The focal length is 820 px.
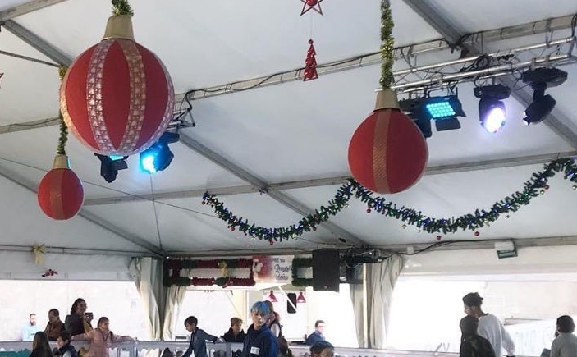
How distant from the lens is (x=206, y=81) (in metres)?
9.06

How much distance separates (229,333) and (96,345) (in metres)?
1.87

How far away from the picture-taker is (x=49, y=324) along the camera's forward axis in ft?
33.4

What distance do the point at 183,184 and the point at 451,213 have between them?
12.7 feet

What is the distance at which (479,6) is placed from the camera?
687cm

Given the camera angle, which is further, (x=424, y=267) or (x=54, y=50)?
(x=424, y=267)

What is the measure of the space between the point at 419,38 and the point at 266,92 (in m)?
2.02

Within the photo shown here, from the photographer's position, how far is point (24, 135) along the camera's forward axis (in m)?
11.5

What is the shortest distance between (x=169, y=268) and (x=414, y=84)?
861cm

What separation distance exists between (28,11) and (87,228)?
6.40 m

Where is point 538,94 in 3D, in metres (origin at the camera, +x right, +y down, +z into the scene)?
(2.08, -0.70, 7.05)

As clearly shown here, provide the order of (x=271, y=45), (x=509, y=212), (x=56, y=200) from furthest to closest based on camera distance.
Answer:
(x=509, y=212)
(x=271, y=45)
(x=56, y=200)

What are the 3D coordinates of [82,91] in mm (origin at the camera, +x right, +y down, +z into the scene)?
(-739, -312, 2907)

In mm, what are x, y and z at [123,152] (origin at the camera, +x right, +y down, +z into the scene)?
(-606, -97, 2978)

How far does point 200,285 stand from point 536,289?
34.2 feet

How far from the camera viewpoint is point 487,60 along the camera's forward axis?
7.14 m

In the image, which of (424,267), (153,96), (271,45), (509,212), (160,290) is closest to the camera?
(153,96)

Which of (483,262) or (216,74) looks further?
(483,262)

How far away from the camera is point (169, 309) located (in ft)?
49.3

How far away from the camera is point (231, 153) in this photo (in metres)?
10.7

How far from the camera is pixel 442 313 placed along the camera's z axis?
1991 centimetres

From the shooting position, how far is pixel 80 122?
2922mm

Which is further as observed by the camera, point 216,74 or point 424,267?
point 424,267
